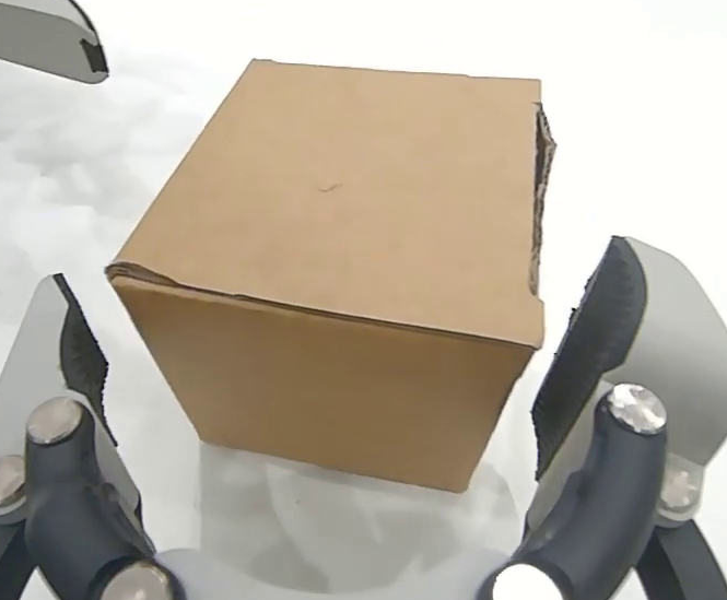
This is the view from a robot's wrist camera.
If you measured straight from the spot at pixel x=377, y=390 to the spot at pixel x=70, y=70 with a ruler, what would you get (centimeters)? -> 12.3
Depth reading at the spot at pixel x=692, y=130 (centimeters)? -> 27.2
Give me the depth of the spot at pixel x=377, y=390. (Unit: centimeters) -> 11.1
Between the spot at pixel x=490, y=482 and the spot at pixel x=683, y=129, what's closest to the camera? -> spot at pixel x=490, y=482
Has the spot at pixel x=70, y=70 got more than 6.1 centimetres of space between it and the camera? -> Yes.
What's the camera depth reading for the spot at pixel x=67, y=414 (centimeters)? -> 8.4
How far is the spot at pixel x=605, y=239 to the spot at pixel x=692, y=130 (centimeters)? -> 10.7
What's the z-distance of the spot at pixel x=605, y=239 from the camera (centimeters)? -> 22.6
